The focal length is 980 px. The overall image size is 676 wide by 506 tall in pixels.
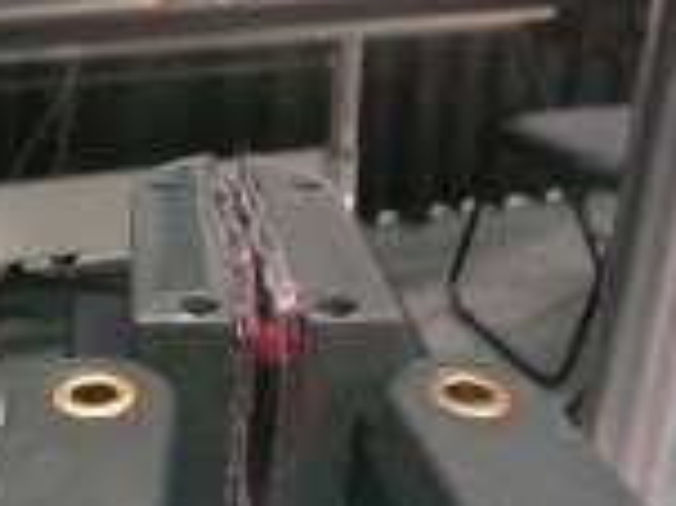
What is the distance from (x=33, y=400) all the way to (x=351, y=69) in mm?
1728

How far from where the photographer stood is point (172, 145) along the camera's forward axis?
204.3 cm

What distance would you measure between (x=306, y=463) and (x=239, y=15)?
1.094m

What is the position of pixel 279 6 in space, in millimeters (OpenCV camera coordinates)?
(-72, -291, 1150)

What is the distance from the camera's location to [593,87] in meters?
2.290

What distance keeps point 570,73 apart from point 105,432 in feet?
7.450

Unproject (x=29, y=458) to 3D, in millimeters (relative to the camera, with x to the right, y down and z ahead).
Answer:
(-20, 14, 62)

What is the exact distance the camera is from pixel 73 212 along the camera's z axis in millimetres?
1687

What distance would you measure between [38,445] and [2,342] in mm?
2011

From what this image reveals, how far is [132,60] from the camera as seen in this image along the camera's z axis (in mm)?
1923

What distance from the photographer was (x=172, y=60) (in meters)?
1.970

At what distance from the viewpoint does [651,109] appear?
166 millimetres

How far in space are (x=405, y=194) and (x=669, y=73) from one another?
239.5 cm

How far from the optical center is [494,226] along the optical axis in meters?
2.674

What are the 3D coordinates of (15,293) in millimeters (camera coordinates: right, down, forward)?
(-737, 94, 2142)

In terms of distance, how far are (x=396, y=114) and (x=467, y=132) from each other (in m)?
0.214

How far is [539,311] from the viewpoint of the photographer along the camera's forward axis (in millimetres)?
2234

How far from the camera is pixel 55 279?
2.222 m
